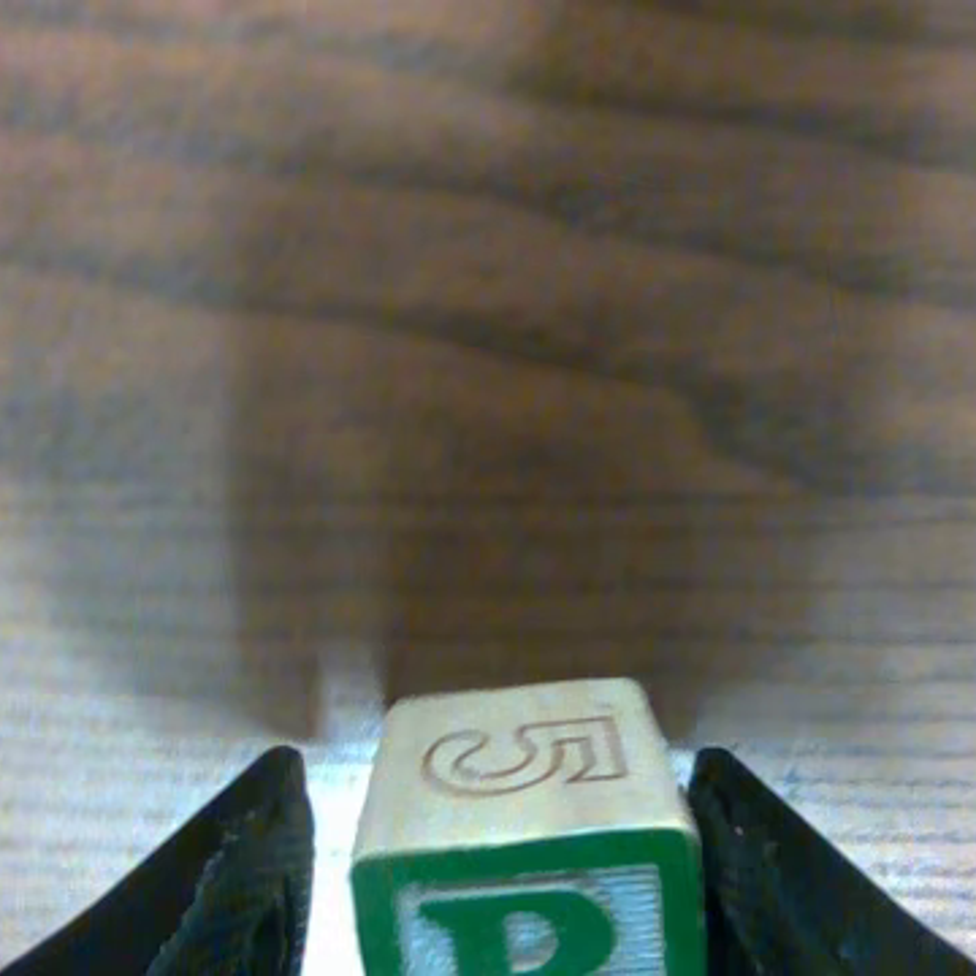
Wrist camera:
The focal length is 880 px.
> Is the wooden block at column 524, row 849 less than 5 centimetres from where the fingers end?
yes
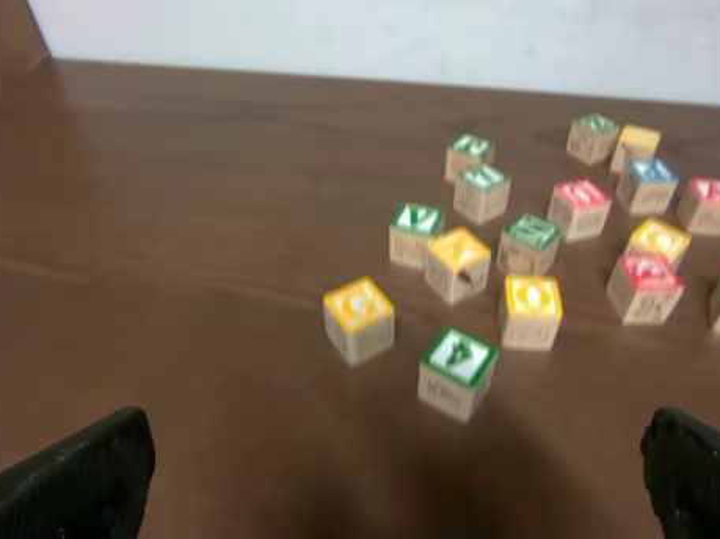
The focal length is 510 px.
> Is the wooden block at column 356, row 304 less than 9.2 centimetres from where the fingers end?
no
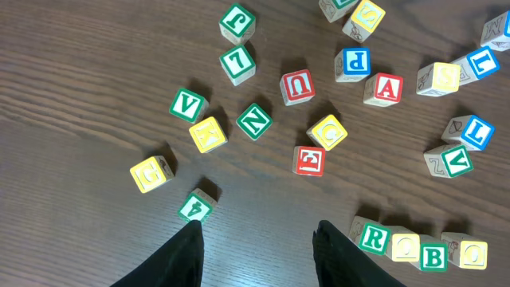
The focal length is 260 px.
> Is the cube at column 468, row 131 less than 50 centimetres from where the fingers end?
yes
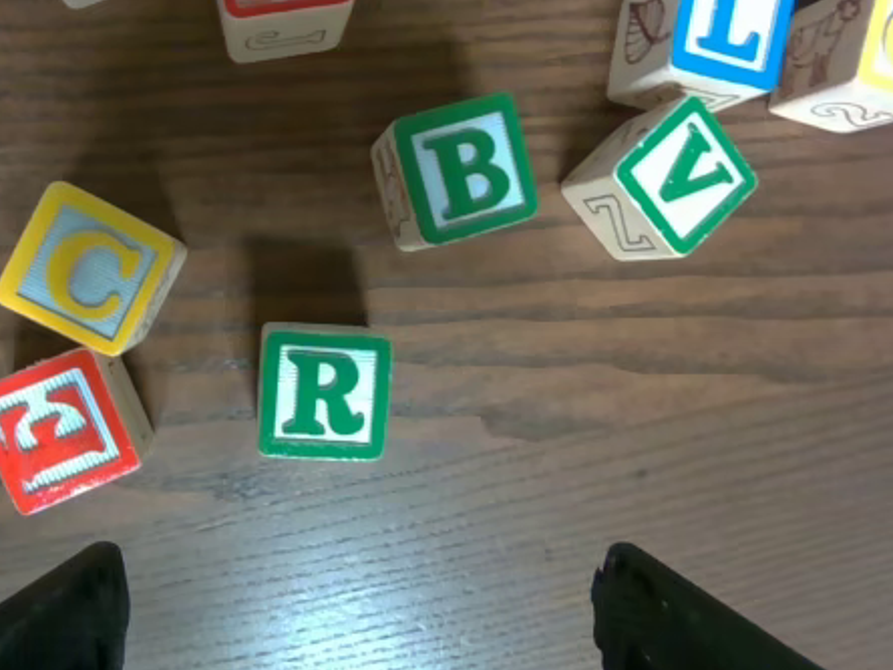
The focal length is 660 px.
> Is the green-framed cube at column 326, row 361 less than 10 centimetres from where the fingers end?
yes
